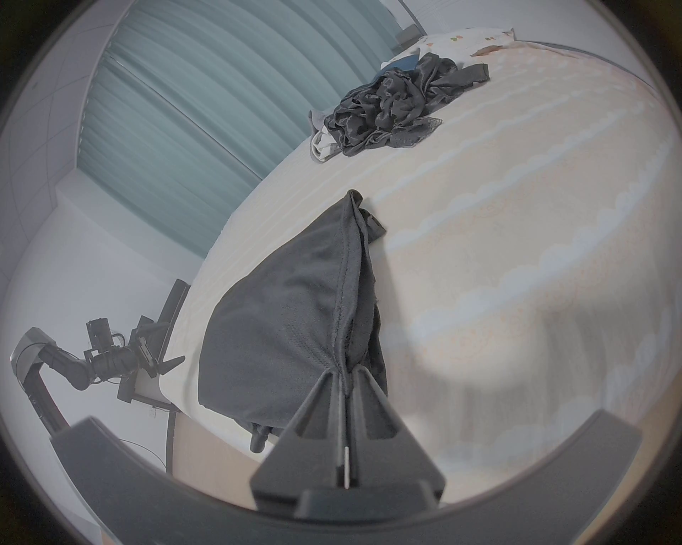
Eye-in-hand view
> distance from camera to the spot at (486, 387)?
64 mm
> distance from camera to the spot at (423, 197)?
153 mm
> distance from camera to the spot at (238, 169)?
1436 mm
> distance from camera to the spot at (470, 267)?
99 mm
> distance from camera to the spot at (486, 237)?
100 mm
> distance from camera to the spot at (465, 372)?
74 mm
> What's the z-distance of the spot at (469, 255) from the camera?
103 mm
